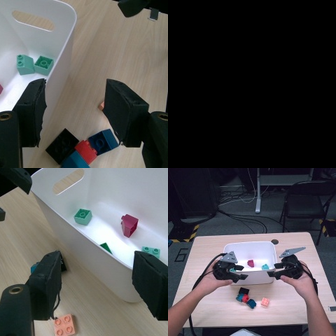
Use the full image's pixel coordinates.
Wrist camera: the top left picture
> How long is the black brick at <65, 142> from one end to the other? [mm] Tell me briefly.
Somewhere around 46 mm.
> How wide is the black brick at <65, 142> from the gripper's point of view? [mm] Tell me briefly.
Around 32 mm across.
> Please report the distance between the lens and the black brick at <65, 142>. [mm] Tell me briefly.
248 mm, roughly.
